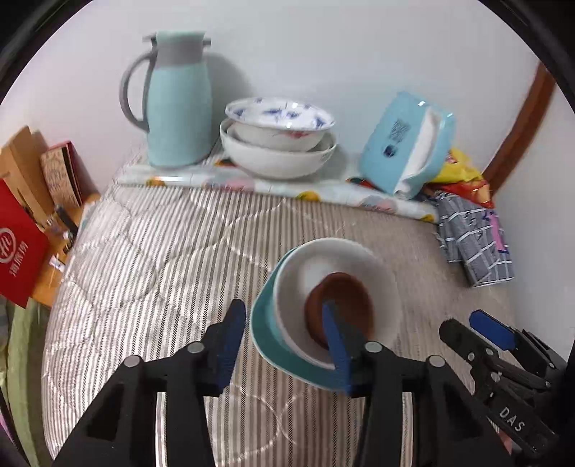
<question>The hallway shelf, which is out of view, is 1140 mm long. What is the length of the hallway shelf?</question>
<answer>1140 mm</answer>
<question>Any idea how far the light blue electric kettle near (x=181, y=114) is from the striped quilted cover near (x=151, y=259)? [meters] Answer in JSON.</question>
<answer>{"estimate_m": 0.220}</answer>
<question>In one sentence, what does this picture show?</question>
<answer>A black gripper reaches over a table with a quilted cover, where nested bowls sit in the middle and more bowls, light blue vessels with handles and a folded cloth lie further back.</answer>
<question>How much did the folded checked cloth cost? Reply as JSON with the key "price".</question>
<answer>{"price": "can't tell from the photo"}</answer>
<question>Please tell me the depth of point (x=153, y=378) as seen from the camera. [meters] Answer in JSON.</question>
<answer>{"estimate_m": 0.060}</answer>
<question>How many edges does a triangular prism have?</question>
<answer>A triangular prism has nine edges.</answer>
<question>How far away from the viewer does the light blue electric kettle near (x=181, y=114) sit? [meters] Answer in JSON.</question>
<answer>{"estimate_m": 0.263}</answer>
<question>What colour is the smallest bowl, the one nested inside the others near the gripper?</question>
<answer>Dark brown</answer>
<question>Which is nearer in depth, the striped quilted cover near (x=151, y=259) or the folded grey checked cloth near (x=474, y=244)? Answer in JSON.</question>
<answer>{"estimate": "striped quilted cover"}</answer>
